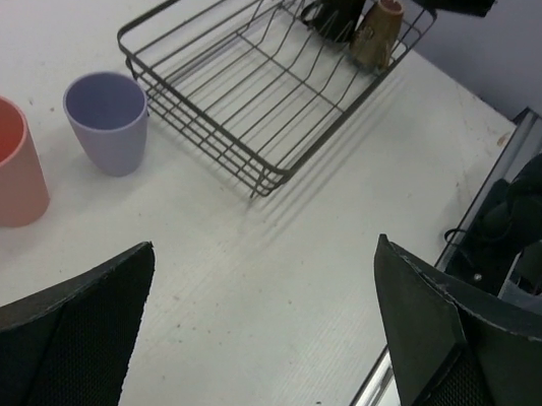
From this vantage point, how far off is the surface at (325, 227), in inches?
around 20 inches
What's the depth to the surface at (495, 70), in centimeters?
around 69 centimeters
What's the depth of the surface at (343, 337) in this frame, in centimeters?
around 44 centimeters
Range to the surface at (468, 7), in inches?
around 17 inches
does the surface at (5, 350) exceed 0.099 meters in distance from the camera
nope
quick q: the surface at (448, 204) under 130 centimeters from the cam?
yep
